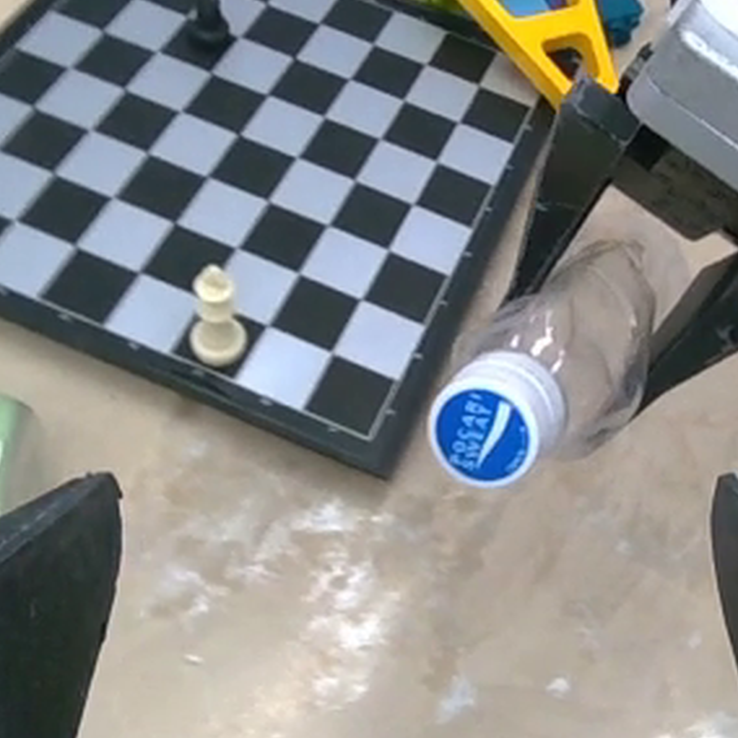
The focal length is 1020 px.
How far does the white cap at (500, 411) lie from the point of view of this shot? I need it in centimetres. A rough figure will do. 25 cm
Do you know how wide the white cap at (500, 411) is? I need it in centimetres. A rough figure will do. 4 cm
